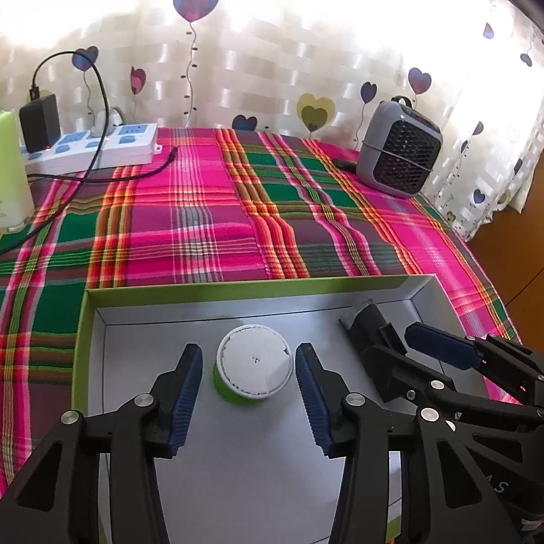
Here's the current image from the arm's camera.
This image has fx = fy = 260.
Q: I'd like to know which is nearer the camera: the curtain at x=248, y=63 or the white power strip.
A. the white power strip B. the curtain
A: A
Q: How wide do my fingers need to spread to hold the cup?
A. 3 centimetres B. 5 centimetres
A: A
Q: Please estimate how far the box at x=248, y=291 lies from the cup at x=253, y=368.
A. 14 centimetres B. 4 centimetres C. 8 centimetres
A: B
